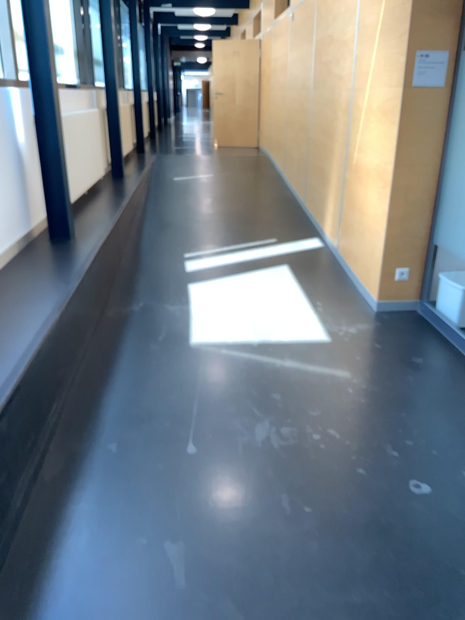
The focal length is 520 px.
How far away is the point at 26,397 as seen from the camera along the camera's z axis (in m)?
2.04

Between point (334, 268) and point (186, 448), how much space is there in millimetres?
2800

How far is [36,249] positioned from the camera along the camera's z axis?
12.0 ft

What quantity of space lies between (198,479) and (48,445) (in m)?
0.73

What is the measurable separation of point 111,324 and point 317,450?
1.81 metres

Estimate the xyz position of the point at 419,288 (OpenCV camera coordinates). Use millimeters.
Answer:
(1406, -112, 3922)

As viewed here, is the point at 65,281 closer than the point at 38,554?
No

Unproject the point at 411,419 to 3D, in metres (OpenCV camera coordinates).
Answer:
(0.91, 0.58, 2.63)

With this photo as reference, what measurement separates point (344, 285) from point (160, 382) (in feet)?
6.83

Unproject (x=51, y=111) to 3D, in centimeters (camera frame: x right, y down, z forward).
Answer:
(-125, -132, 361)

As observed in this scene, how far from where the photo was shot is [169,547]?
73.5 inches

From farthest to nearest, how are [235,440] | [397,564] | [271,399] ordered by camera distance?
[271,399] > [235,440] > [397,564]

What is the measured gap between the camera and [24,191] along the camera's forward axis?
365cm

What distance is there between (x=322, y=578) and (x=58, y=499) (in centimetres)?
106

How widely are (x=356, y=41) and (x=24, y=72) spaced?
2.53 metres

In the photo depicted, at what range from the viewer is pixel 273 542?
1.90 m

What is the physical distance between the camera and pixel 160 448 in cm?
240

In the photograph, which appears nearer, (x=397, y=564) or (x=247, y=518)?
(x=397, y=564)

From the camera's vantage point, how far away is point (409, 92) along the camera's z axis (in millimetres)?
3381

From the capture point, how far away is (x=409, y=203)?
3.65 m

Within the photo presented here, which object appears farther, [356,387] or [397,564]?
[356,387]

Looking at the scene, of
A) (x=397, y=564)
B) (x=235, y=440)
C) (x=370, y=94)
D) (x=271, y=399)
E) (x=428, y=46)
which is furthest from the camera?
(x=370, y=94)

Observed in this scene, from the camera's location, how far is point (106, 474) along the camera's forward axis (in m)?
2.22
